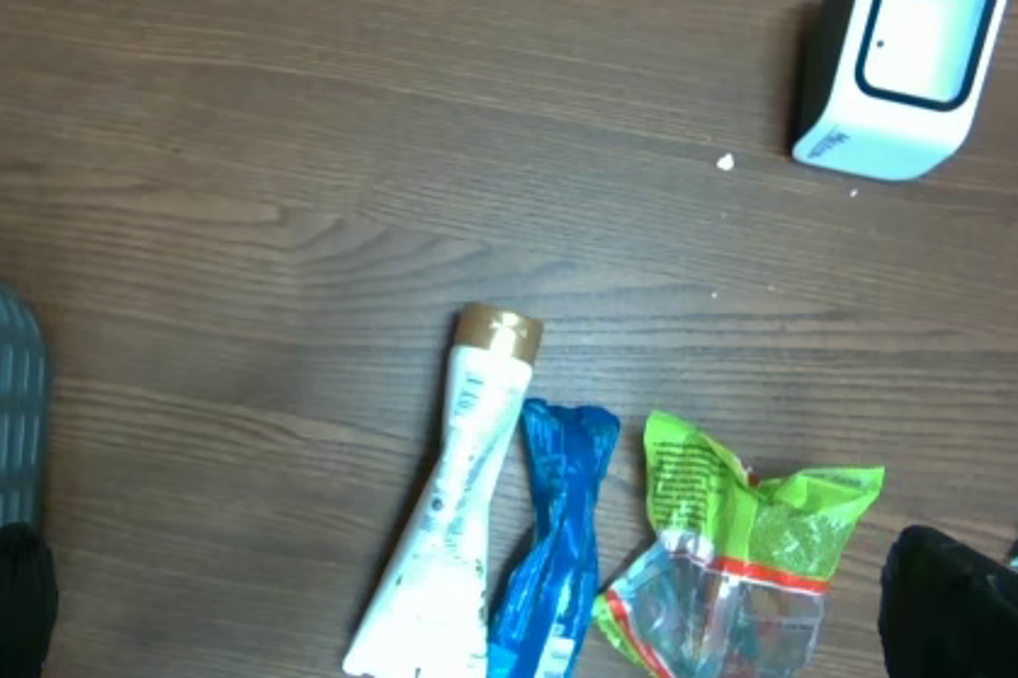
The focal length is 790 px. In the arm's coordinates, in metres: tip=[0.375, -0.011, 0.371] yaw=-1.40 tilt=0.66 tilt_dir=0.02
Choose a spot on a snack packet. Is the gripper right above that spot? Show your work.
Snack packet: pixel (567, 433)
Spot straight below the gripper: (379, 470)
Offset right in the picture ≈ 0.105 m
Offset up in the picture ≈ 0.022 m
Picture right, in the arm's axes = (cos(yaw), sin(yaw)) = (cos(-1.40), sin(-1.40)) = (0.170, -0.985)
Picture up, in the arm's axes = (-sin(yaw), cos(yaw)) = (0.985, 0.170)
Move = offset right × picture right + offset up × picture up = 0.105 × (0.170, -0.985) + 0.022 × (0.985, 0.170) = (0.040, -0.100) m
Target = tip + move = (0.375, -0.011) + (0.040, -0.100) = (0.415, -0.111) m
Distance to move = √(0.040² + (-0.100)²) = 0.108 m
Lined up (within 0.02 m)? 0.108 ≥ 0.02, so no
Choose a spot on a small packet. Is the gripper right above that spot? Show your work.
Small packet: pixel (708, 613)
Spot straight below the gripper: (379, 470)
Offset right in the picture ≈ 0.175 m
Offset up in the picture ≈ -0.073 m
Picture right, in the arm's axes = (cos(yaw), sin(yaw)) = (cos(-1.40), sin(-1.40)) = (0.170, -0.985)
Picture up, in the arm's axes = (-sin(yaw), cos(yaw)) = (0.985, 0.170)
Move = offset right × picture right + offset up × picture up = 0.175 × (0.170, -0.985) + (-0.073) × (0.985, 0.170) = (-0.042, -0.185) m
Target = tip + move = (0.375, -0.011) + (-0.042, -0.185) = (0.333, -0.196) m
Distance to move = √((-0.042)² + (-0.185)²) = 0.190 m
Lined up (within 0.02 m)? 0.190 ≥ 0.02, so no
